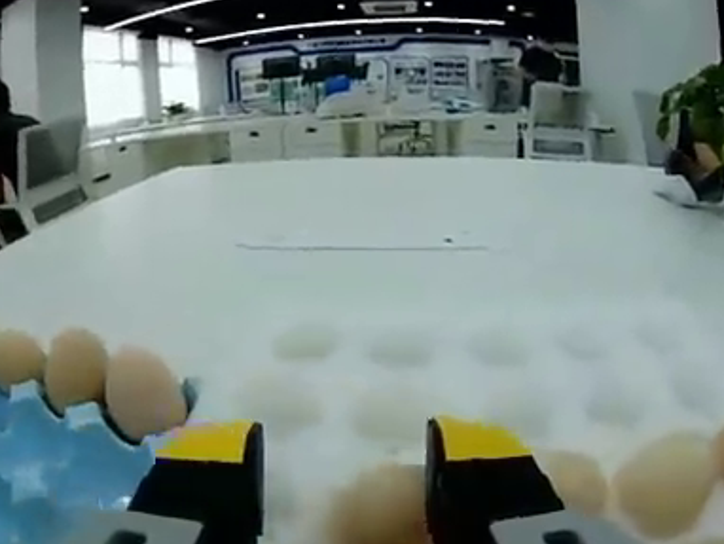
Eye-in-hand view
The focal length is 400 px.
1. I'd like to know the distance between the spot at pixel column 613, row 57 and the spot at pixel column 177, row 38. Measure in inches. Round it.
231 in
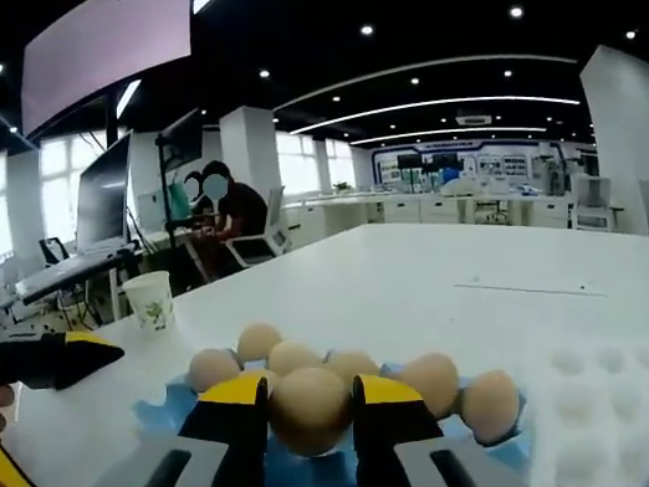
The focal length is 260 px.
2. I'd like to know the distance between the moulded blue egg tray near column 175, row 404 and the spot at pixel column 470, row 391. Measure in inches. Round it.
8 in
